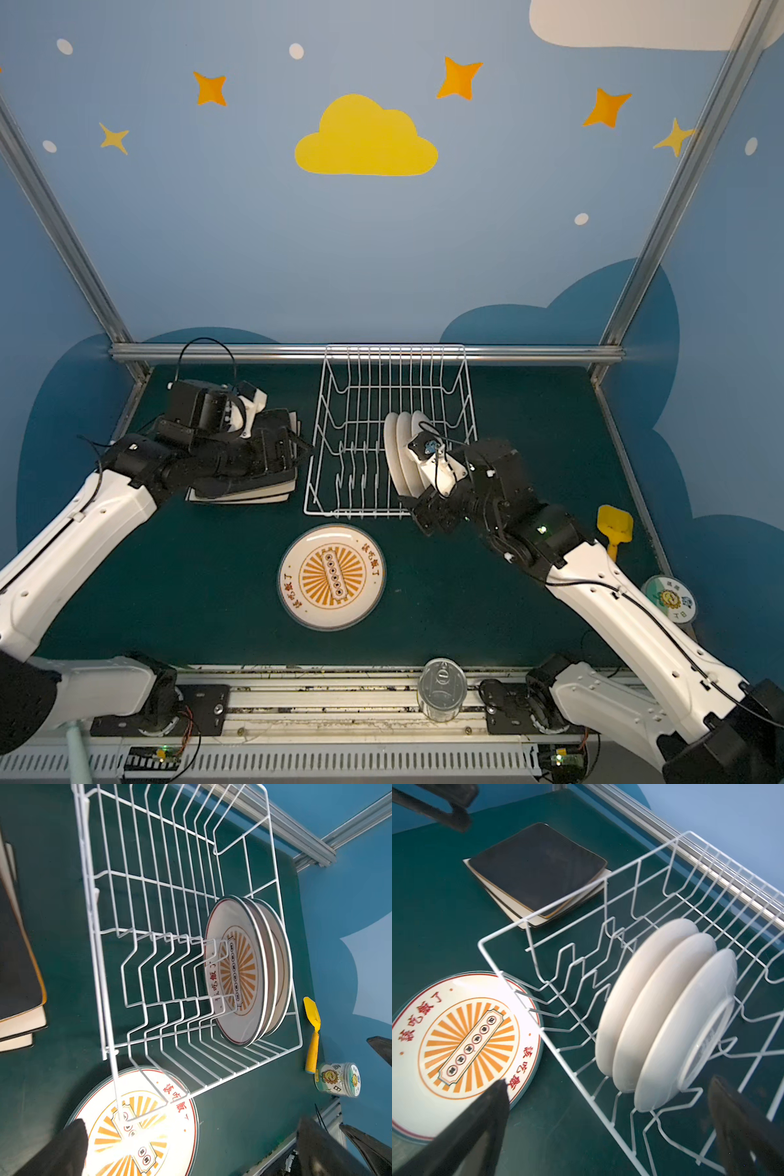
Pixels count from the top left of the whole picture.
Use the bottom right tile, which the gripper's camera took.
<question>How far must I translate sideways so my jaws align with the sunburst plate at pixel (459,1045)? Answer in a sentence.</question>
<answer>Centering the tool tip on the sunburst plate at pixel (459,1045) calls for a sideways translation of 19 centimetres to the left.</answer>
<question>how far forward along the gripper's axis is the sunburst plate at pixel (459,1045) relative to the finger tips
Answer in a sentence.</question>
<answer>The forward offset of the sunburst plate at pixel (459,1045) from the gripper's fingertips along the approach axis is 15 centimetres.</answer>
